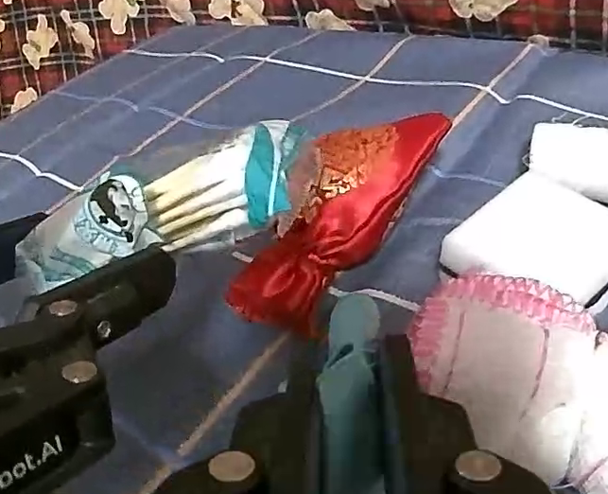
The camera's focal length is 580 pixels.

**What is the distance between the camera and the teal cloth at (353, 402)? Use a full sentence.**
The z-distance from the camera to the teal cloth at (353, 402) is 4.3 inches.

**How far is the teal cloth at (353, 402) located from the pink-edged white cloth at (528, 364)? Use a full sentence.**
The direct distance between the teal cloth at (353, 402) and the pink-edged white cloth at (528, 364) works out to 1.9 inches.

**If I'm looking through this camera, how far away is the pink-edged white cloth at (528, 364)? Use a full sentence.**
The depth of the pink-edged white cloth at (528, 364) is 5.2 inches.

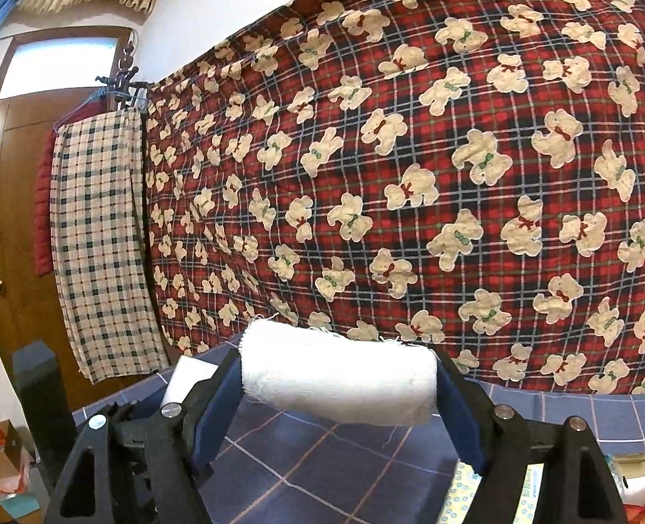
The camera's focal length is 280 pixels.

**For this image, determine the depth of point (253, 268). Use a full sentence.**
Point (253, 268) lies at roughly 22.5 inches from the camera.

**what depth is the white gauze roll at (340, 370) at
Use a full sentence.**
The white gauze roll at (340, 370) lies at roughly 3.7 inches from the camera.

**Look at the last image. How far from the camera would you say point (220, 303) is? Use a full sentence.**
Looking through the camera, point (220, 303) is about 29.2 inches away.

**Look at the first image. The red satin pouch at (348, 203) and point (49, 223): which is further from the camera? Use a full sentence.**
Of the two, the red satin pouch at (348, 203) and point (49, 223), the farther is the red satin pouch at (348, 203).

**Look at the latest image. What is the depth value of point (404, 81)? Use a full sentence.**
The camera is separated from point (404, 81) by 13.3 inches.

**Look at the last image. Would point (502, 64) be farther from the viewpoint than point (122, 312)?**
nope

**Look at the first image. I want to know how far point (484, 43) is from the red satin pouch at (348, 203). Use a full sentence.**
The estimated distance from the red satin pouch at (348, 203) to point (484, 43) is 9.8 inches.

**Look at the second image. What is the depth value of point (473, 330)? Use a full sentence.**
Point (473, 330) sits 13.9 inches from the camera.

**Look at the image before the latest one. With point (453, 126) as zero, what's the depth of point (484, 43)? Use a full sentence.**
Relative to point (453, 126), point (484, 43) is further back by 3.3 inches.

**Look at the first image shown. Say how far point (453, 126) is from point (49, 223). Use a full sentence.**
In the real scene, point (453, 126) and point (49, 223) are separated by 8.8 inches, point to point.

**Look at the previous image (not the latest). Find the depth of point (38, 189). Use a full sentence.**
The depth at point (38, 189) is 13.2 inches.

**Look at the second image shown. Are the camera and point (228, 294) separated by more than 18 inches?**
yep

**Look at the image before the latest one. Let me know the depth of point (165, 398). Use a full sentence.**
The distance between the lens and point (165, 398) is 7.8 inches.

